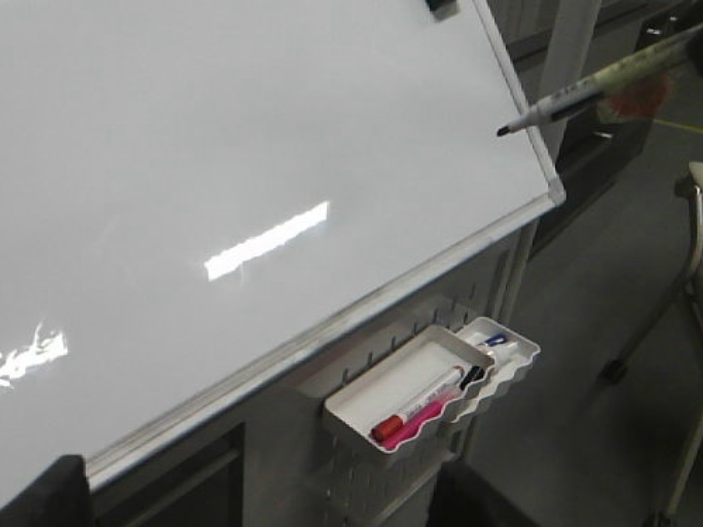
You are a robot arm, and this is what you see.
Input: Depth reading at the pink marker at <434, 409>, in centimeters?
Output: around 70.2 centimeters
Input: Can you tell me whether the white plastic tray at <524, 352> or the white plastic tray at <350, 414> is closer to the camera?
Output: the white plastic tray at <350, 414>
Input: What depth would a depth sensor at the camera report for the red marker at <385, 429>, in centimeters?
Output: around 67.4 centimeters
